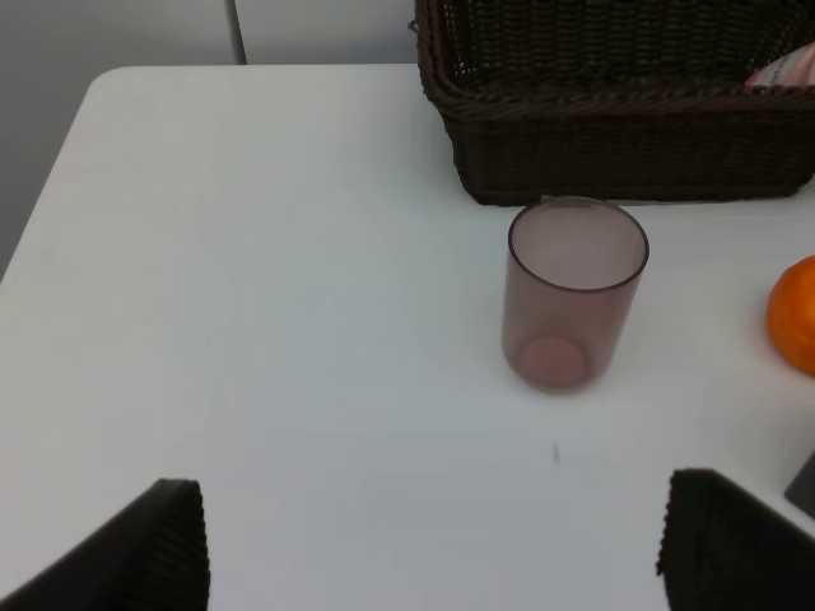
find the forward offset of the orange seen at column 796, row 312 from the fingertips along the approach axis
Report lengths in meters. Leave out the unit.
0.292

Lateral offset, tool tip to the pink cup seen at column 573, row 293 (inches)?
2.9 to the right

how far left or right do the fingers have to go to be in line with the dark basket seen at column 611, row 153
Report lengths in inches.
4.9 to the right

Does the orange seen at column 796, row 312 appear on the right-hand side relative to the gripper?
yes

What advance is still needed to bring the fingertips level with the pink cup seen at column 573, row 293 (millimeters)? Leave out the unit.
234

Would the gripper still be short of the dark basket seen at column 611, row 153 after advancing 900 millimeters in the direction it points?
no

